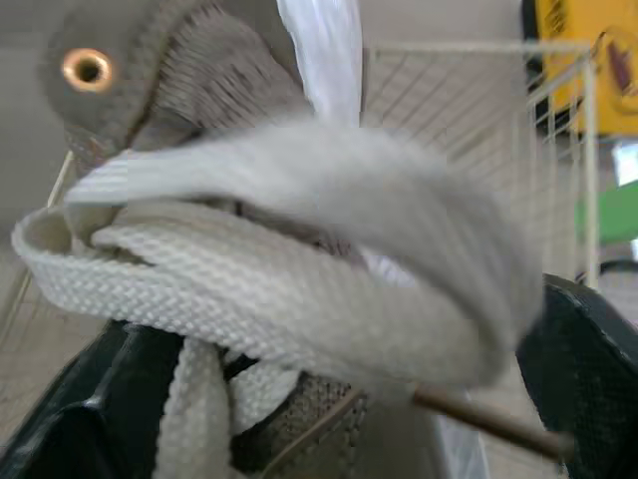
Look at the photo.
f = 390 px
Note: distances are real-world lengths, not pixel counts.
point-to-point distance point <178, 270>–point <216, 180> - 0.015 m
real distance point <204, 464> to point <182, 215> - 0.041 m
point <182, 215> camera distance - 0.063 m
